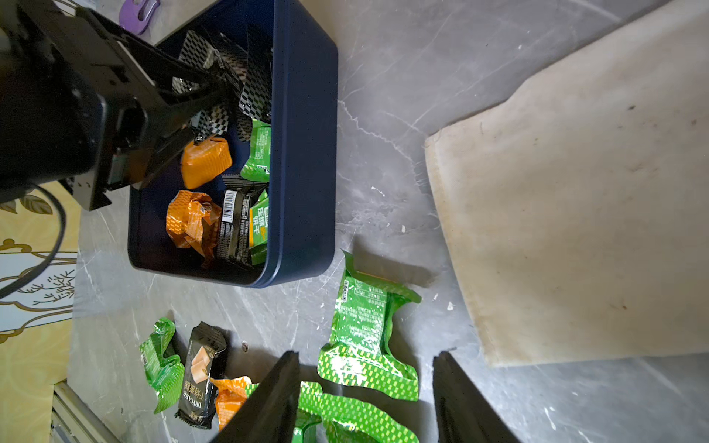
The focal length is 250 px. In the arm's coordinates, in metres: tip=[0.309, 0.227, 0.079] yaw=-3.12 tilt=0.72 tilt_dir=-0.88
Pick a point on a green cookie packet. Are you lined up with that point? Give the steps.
Green cookie packet: at (355, 360)
Spot straight below the gripper: (418, 317)
Error right in the image ≈ -0.041 m
Error up in the image ≈ -0.030 m
Image right, in the arm's axes = (cos(yaw), sin(yaw)) = (cos(-3.12), sin(-3.12)) = (-1.000, -0.022)
Image up, in the arm's axes = (-sin(yaw), cos(yaw)) = (0.022, -1.000)
Move = error right × image right + error up × image up = -0.041 × (-1.000, -0.022) + (-0.030) × (0.022, -1.000) = (0.040, 0.031) m
New position = tip + move = (0.309, 0.227) + (0.040, 0.031) = (0.349, 0.258) m
Distance to move = √(0.040² + 0.031²) = 0.051 m
Lined up (within 0.02 m)? 0.051 ≥ 0.02, so no
